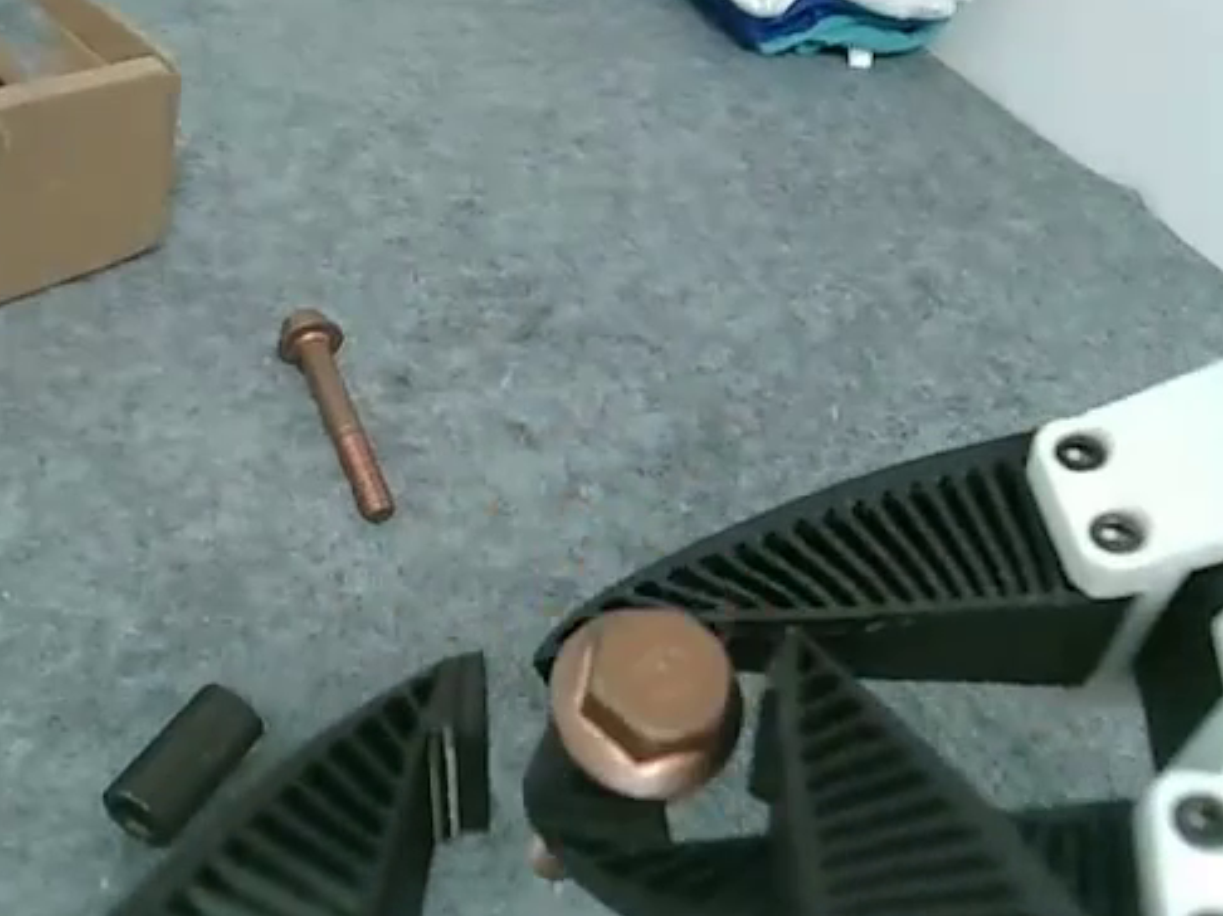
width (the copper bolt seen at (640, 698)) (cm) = 2.1
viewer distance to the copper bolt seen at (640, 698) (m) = 0.124
